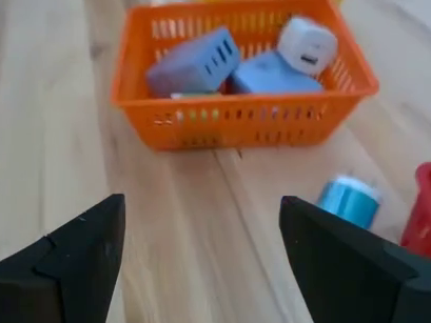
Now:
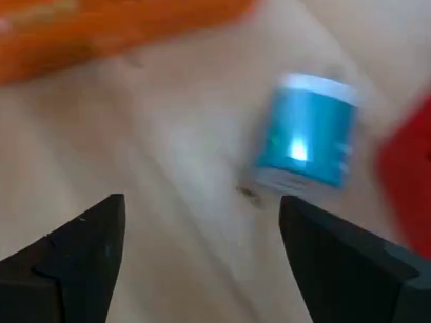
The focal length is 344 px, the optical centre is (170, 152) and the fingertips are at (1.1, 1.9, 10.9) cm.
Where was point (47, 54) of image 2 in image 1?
[195, 138]
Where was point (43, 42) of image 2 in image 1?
[195, 131]
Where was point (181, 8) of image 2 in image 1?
[275, 128]
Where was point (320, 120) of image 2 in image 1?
[349, 204]
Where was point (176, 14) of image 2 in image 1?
[272, 131]
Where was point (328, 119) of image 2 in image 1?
[355, 205]
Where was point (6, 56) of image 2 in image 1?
[175, 135]
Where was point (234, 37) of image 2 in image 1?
[305, 151]
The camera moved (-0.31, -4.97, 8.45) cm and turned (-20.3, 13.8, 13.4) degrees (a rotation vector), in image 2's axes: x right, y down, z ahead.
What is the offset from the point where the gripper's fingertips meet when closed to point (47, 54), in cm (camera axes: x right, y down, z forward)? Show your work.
Match in image 1: (195, 138)
Lens distortion: small
With the camera's turn undone = (195, 138) rotated by (20.3, -13.8, -13.4) degrees = (90, 12)
Disparity in x = 90 - 47 = 43 px
Pixels from centre = 90 - 170 = -80 px
Depth = (focal length * move right - pixels from centre * move ahead) / disparity = (344 * (-0.31) - (-80) * 8.45) / 43 = (-106.64 - (-676)) / 43 = 569.36 / 43 = 13.2 cm
Right of the camera = (x - centre x) * depth / focal length = (47 - 170) * 13.2 / 344 = -4.7 cm
Down from the camera = (y - centre y) * depth / focal length = (54 - 152) * 13.2 / 344 = -3.8 cm
Offset = (right, down, depth) - fingertips = (-4.7, -3.8, 13.2) - (1.1, 1.9, 10.9) = (-5.8, -5.7, 2.3) cm
Between the fingers? no
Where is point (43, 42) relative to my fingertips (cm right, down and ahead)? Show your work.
Match in image 1: (195, 131)
Lens distortion: small
With the camera's turn undone = (195, 131) rotated by (20.3, -13.8, -13.4) degrees = (88, 4)
Disparity in x = 88 - 43 = 45 px
Pixels from centre = 88 - 170 = -82 px
Depth = (focal length * move right - pixels from centre * move ahead) / disparity = (344 * (-0.31) - (-82) * 8.45) / 45 = (-106.64 - (-692.9)) / 45 = 586.26 / 45 = 13.0 cm
Right of the camera = (x - centre x) * depth / focal length = (43 - 170) * 13.0 / 344 = -4.8 cm
Down from the camera = (y - centre y) * depth / focal length = (42 - 152) * 13.0 / 344 = -4.2 cm
Offset = (right, down, depth) - fingertips = (-4.8, -4.2, 13.0) - (1.1, 1.9, 10.9) = (-5.9, -6.1, 2.1) cm
Between the fingers? no
